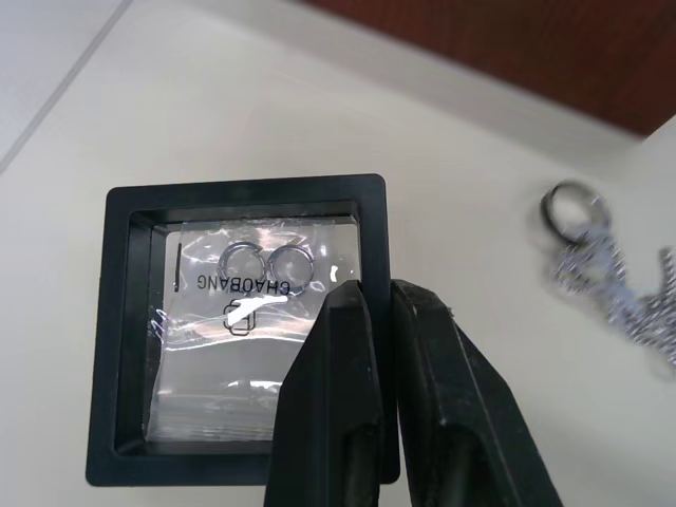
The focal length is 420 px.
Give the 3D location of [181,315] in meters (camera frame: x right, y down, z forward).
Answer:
(-0.037, 0.015, 0.099)

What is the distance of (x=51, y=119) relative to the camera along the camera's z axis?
0.169 m

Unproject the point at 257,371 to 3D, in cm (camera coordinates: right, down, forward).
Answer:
(-1.8, 2.7, 9.5)

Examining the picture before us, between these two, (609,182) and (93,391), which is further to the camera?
(609,182)

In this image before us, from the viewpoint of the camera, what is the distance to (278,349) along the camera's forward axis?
0.096m

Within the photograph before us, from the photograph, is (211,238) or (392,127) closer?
(211,238)

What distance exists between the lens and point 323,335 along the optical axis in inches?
2.84

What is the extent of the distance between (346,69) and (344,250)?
0.296ft

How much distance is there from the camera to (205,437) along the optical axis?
94 mm

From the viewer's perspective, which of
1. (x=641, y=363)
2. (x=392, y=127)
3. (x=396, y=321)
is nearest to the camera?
(x=396, y=321)

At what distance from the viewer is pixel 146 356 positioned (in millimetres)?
97

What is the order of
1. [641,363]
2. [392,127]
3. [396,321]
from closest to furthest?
1. [396,321]
2. [641,363]
3. [392,127]

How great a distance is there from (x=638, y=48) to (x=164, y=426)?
0.158m

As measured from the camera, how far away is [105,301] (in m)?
0.094

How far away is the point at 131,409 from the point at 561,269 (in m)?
0.125

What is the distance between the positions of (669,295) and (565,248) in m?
0.032

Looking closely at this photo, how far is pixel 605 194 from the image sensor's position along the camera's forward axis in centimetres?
13.4

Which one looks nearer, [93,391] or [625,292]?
[93,391]

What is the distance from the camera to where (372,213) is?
0.310 ft

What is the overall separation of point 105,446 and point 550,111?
0.164 metres

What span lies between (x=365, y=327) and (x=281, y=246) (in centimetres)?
3.8

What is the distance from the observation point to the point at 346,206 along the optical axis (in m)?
0.097

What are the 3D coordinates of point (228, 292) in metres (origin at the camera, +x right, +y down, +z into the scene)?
(-0.026, 0.009, 0.100)
